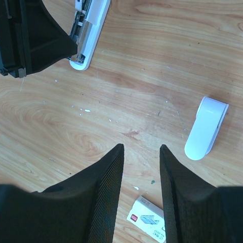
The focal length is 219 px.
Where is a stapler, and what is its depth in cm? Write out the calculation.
Position in the image: (89, 25)
Edge pixels: (71, 31), (99, 36)
Size in the image = sqrt((99 - 71)^2 + (36 - 31)^2) = 28 px
True size ≈ 3.5 cm
Depth = focal length * true size / size in the image = 219 * 3.5 / 28 = 27.4 cm
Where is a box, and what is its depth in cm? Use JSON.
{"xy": [147, 220], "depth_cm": 26.6}
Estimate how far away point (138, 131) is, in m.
0.28
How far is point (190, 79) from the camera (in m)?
0.25
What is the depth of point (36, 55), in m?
0.22
